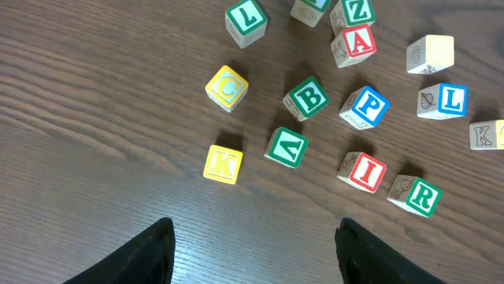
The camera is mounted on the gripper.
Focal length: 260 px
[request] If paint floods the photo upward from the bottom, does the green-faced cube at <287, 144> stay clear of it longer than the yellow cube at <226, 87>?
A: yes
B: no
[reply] B
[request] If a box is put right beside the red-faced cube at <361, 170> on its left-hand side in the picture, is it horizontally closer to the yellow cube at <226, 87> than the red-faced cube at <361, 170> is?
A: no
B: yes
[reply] B
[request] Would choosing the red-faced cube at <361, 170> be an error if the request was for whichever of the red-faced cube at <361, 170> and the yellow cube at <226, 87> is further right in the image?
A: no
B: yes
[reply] A
